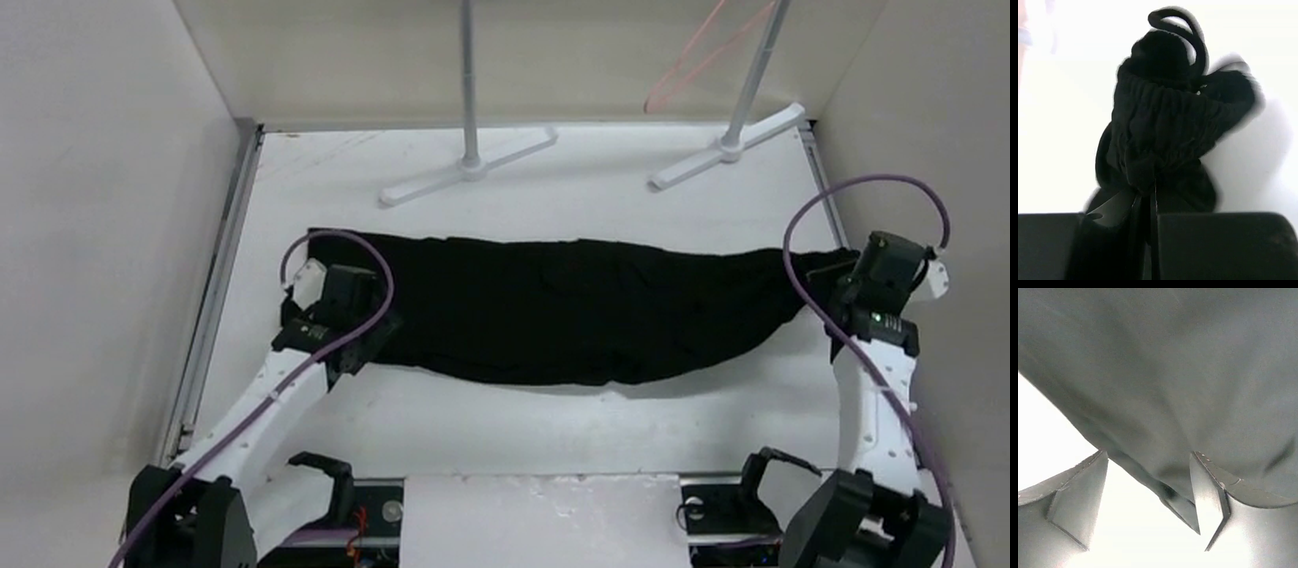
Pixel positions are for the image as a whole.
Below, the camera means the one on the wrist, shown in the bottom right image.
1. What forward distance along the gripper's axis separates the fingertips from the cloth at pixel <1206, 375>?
0.086 m
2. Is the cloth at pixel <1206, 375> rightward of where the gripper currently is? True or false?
true
